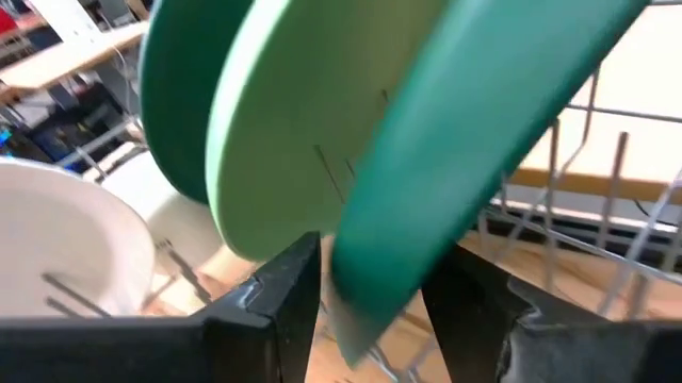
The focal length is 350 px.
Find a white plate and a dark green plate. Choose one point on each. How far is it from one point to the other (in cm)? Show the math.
White plate: at (75, 234), depth ≈ 24.2 cm
Dark green plate: at (513, 53), depth ≈ 6.3 cm
Offset in the image plane ≈ 22.6 cm
Depth offset = 24.2 − 6.3 = 17.9 cm
Total distance = √(offset in the image plane² + depth offset²) = √(22.6² + 17.9²) = 28.8 cm
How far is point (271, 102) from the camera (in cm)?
12.8
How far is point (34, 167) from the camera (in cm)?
18.9
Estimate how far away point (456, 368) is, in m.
0.082
